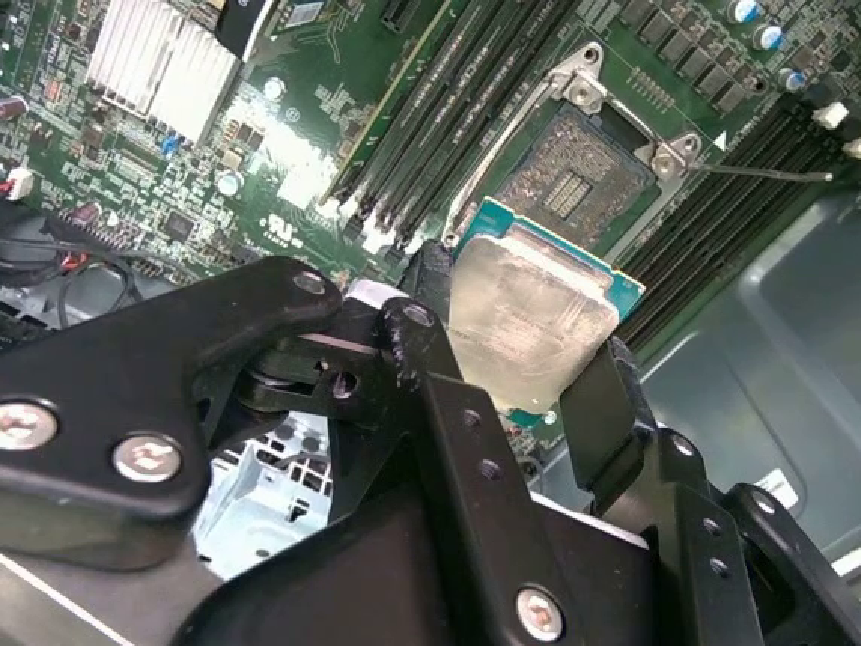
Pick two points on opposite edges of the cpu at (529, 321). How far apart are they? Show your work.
Physical size ≈ 4.1 cm
Endpoints: (450, 276), (590, 357)
Size in pixels = sqrt((590 - 450)^2 + (357 - 276)^2) = 162 px
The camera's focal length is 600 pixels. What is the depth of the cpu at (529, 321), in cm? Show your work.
Depth = focal length * physical size / size in pixels = 600 * 4.1 / 162 = 15.2 cm
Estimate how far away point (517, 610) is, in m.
0.06
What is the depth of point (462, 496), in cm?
7.2
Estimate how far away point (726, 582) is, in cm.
8.3
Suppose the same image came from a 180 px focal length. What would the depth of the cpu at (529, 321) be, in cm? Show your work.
Depth = focal length * physical size / size in pixels = 180 * 4.1 / 162 = 4.6 cm
